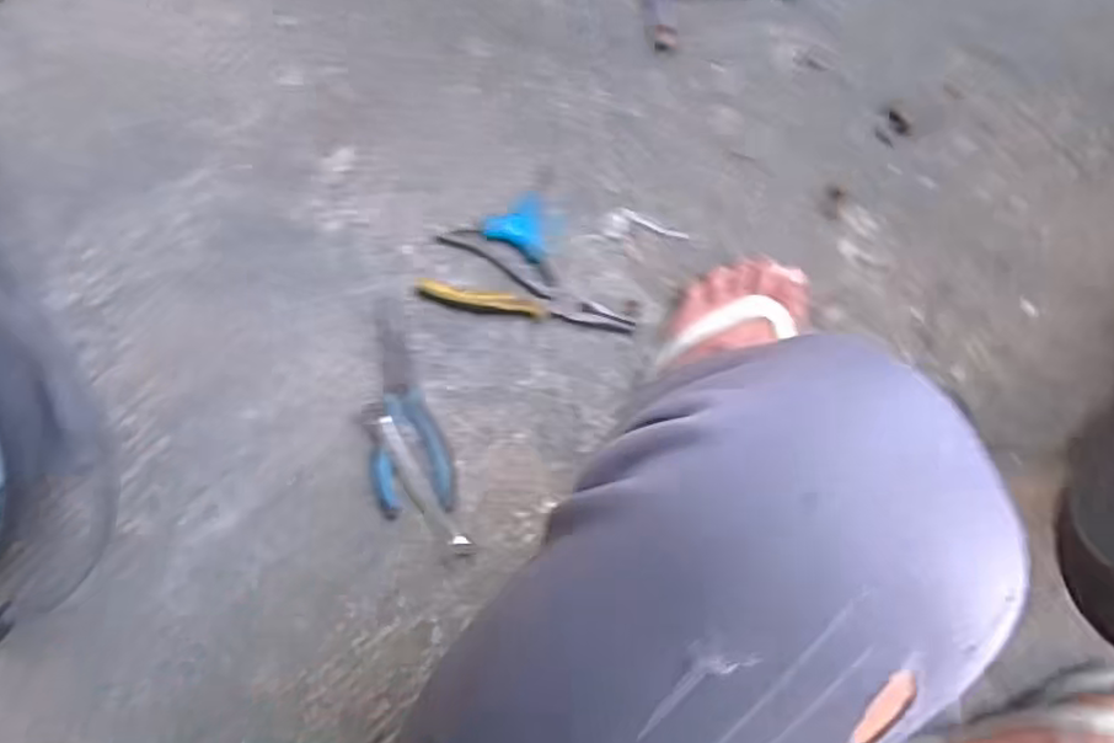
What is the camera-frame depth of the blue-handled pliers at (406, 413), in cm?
73.2
